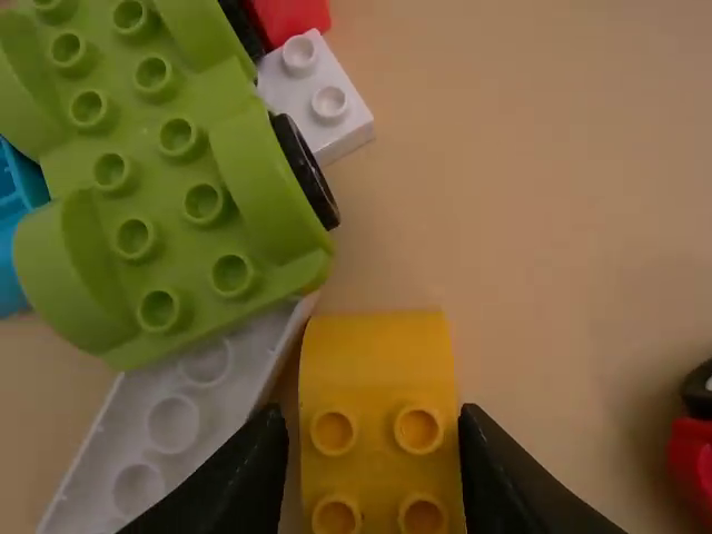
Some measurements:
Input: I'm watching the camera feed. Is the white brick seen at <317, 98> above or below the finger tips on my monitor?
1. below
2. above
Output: 2
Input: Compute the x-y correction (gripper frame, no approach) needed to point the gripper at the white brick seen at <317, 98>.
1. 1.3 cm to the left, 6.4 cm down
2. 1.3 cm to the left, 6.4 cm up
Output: 2
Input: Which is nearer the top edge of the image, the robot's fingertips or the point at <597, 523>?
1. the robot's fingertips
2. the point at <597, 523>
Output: 1
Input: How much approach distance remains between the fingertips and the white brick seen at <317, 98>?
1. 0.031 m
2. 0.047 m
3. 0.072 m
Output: 2
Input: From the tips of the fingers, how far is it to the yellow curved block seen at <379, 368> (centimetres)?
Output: 1.7 cm.
